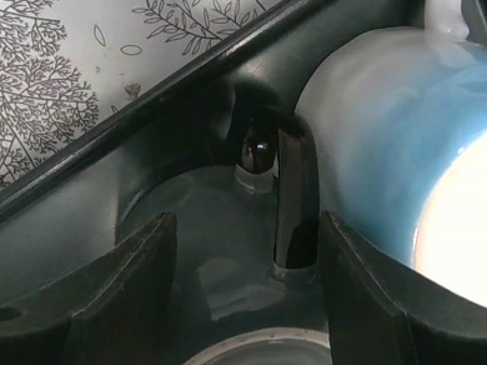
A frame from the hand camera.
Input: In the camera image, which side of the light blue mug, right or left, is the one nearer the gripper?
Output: left
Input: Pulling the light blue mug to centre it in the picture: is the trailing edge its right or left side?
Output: right
